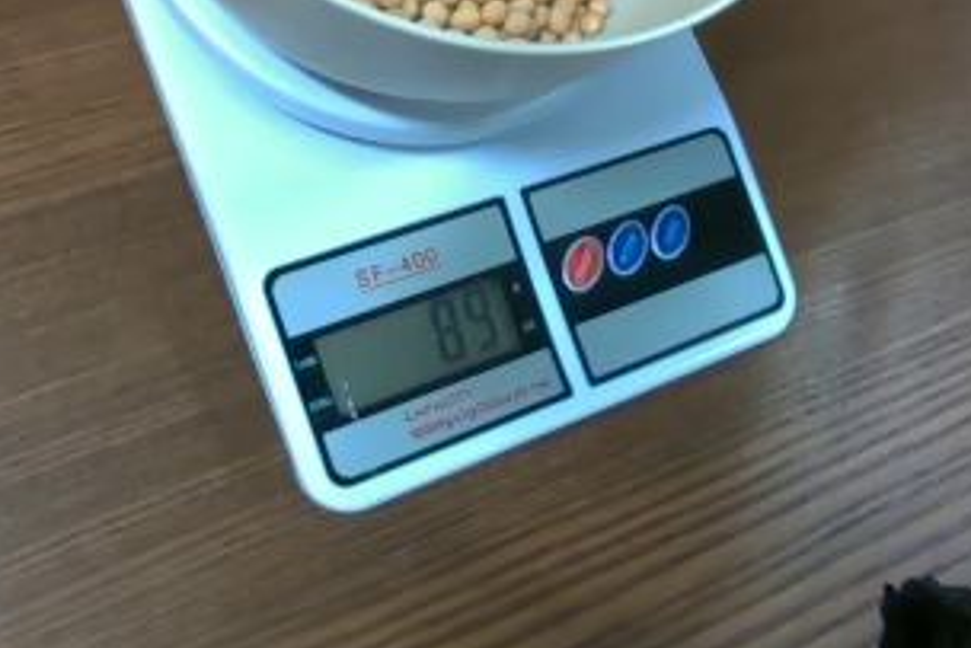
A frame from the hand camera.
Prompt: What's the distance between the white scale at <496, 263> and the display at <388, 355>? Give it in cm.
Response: around 4 cm

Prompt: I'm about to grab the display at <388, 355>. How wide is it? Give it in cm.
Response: around 2 cm

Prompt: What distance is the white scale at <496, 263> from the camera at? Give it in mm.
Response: around 267 mm

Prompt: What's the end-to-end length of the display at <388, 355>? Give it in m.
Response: around 0.05 m

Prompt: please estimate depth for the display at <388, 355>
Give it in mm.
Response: around 255 mm

